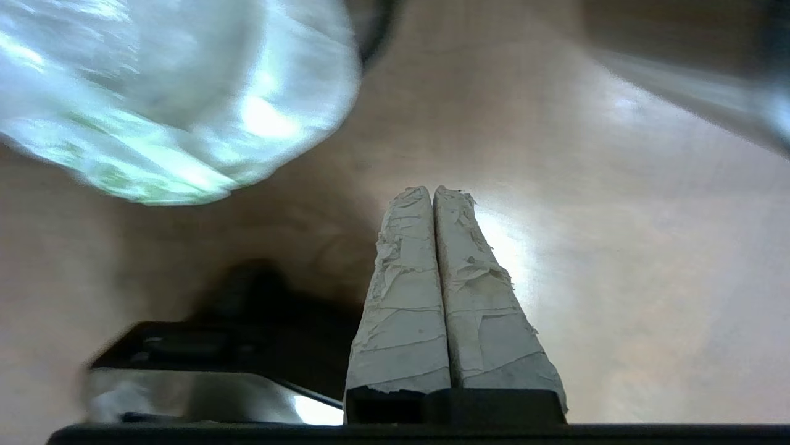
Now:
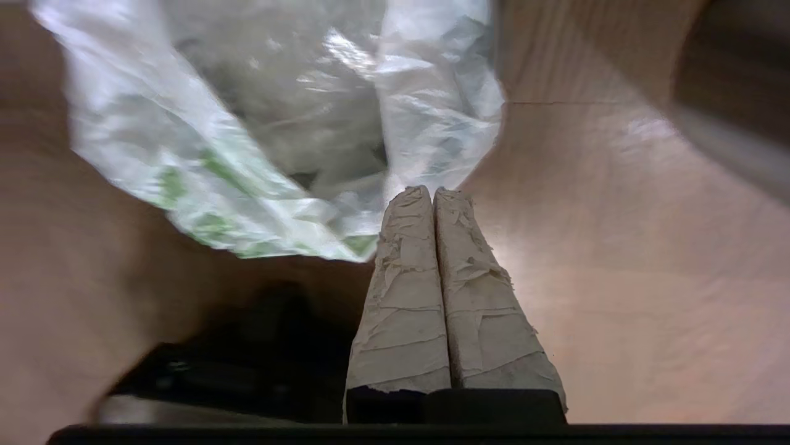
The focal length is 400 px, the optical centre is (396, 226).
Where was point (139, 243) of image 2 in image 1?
[120, 239]
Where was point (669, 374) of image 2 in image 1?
[638, 309]
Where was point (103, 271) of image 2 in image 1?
[92, 270]
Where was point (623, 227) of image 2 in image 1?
[564, 163]
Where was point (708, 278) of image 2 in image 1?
[656, 205]
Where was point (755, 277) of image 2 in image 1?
[700, 198]
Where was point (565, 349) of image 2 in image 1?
[533, 295]
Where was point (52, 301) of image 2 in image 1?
[51, 306]
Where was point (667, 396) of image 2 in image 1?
[640, 332]
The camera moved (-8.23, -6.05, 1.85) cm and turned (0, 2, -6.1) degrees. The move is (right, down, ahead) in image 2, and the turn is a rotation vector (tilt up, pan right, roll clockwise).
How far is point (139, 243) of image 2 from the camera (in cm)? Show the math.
In image 1: (120, 239)
Lens distortion: small
Corrected for the turn = (120, 239) rotated by (0, -2, 6.1) degrees = (99, 208)
Parallax in x = 99 - 139 = -40 px
Pixels from centre = 99 - 396 = -297 px
Depth = (focal length × move right - pixels from centre × move ahead) / parallax = (400 × (-8.23) - (-297) × 1.85) / (-40) = (-3292 - (-549.45)) / (-40) = -2742.55 / (-40) = 68.6 cm
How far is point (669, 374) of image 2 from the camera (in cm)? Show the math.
In image 1: (638, 309)
Lens distortion: small
Corrected for the turn = (638, 309) rotated by (0, -2, 6.1) degrees = (609, 331)
Parallax in x = 609 - 669 = -60 px
Pixels from centre = 609 - 396 = 213 px
Depth = (focal length × move right - pixels from centre × move ahead) / parallax = (400 × (-8.23) - 213 × 1.85) / (-60) = (-3292 - 394.05) / (-60) = -3686.05 / (-60) = 61.4 cm
